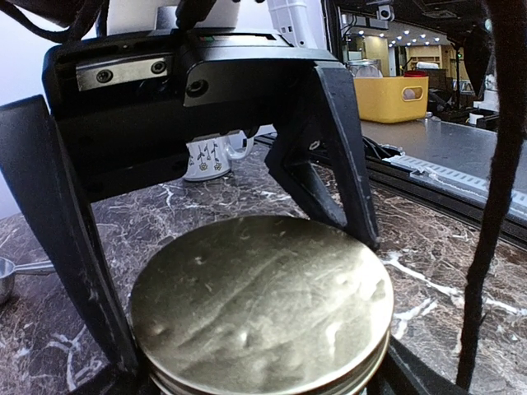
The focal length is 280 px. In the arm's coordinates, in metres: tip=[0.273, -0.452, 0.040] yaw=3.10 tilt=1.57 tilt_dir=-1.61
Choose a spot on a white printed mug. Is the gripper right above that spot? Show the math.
White printed mug: at (211, 156)
Going straight down, the gripper lands at: (263, 348)
Error right in the image ≈ -0.072 m
Error up in the image ≈ 0.327 m
Image right, in the arm's axes = (cos(yaw), sin(yaw)) = (cos(3.10), sin(3.10)) = (-0.999, 0.042)
Image up, in the arm's axes = (-sin(yaw), cos(yaw)) = (-0.042, -0.999)
Move = error right · image right + error up · image up = -0.072 · (-0.999, 0.042) + 0.327 · (-0.042, -0.999) = (0.058, -0.330) m
Target = tip + move = (0.273, -0.452) + (0.058, -0.330) = (0.331, -0.782) m
Distance to move = √(0.058² + (-0.330)²) = 0.335 m
Lined up (within 0.02 m)? 0.335 ≥ 0.02, so no
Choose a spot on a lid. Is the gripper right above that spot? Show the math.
Lid: at (253, 304)
Going straight down, the gripper lands at: (263, 348)
Error right in the image ≈ -0.001 m
Error up in the image ≈ -0.007 m, ignoring height (the point only appears above the landing spot because of the viewpoint)
Image right, in the arm's axes = (cos(yaw), sin(yaw)) = (cos(3.10), sin(3.10)) = (-0.999, 0.042)
Image up, in the arm's axes = (-sin(yaw), cos(yaw)) = (-0.042, -0.999)
Move = error right · image right + error up · image up = -0.001 · (-0.999, 0.042) + (-0.007) · (-0.042, -0.999) = (0.001, 0.007) m
Target = tip + move = (0.273, -0.452) + (0.001, 0.007) = (0.274, -0.445) m
Distance to move = √(0.001² + 0.007²) = 0.007 m
Lined up (within 0.02 m)? 0.007 < 0.02, so yes
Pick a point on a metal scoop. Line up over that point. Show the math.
Metal scoop: at (44, 267)
Going straight down, the gripper lands at: (263, 348)
Error right in the image ≈ -0.222 m
Error up in the image ≈ 0.112 m
Image right, in the arm's axes = (cos(yaw), sin(yaw)) = (cos(3.10), sin(3.10)) = (-0.999, 0.042)
Image up, in the arm's axes = (-sin(yaw), cos(yaw)) = (-0.042, -0.999)
Move = error right · image right + error up · image up = -0.222 · (-0.999, 0.042) + 0.112 · (-0.042, -0.999) = (0.217, -0.121) m
Target = tip + move = (0.273, -0.452) + (0.217, -0.121) = (0.490, -0.573) m
Distance to move = √(0.217² + (-0.121)²) = 0.248 m
Lined up before moving (within 0.02 m)? 0.248 ≥ 0.02, so no
